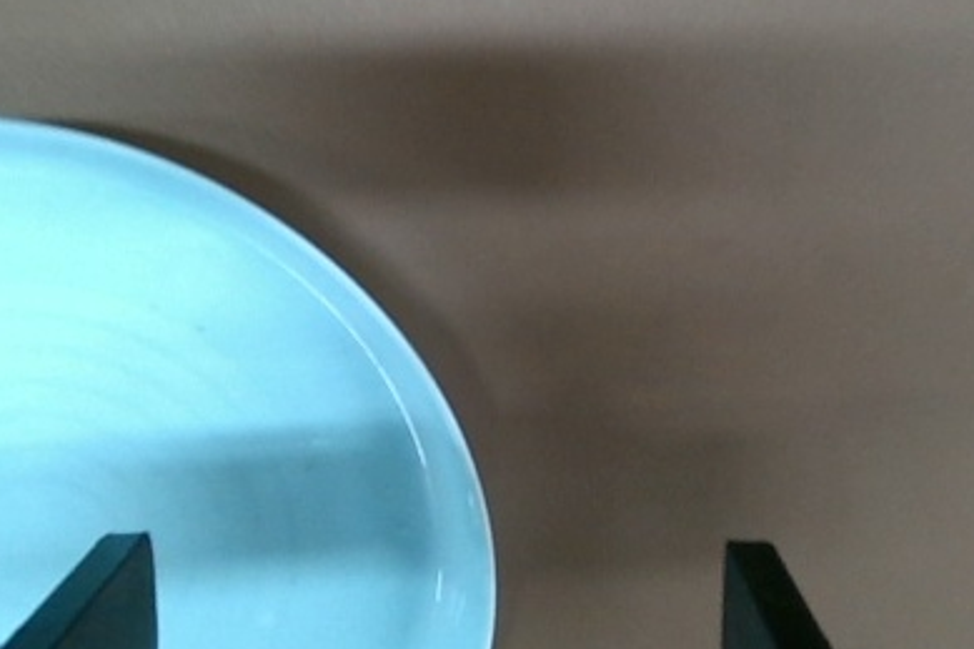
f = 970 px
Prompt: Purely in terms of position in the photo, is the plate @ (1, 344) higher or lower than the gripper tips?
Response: Higher

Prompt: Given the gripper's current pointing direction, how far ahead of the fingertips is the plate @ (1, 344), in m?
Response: 0.03 metres

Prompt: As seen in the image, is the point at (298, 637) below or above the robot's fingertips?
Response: Below

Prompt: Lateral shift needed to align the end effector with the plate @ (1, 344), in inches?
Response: Left: 3 inches

